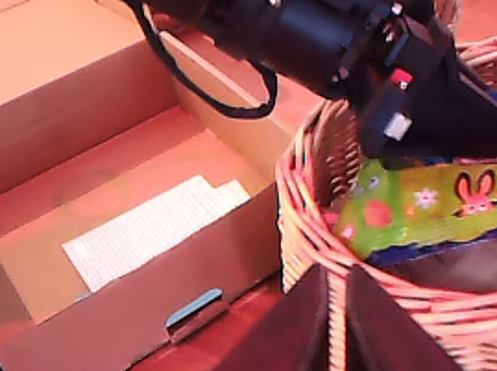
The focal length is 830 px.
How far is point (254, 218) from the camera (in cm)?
45.1
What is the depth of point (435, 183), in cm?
34.9
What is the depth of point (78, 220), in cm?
54.7
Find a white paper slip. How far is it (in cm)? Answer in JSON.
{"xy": [154, 229], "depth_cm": 53.0}
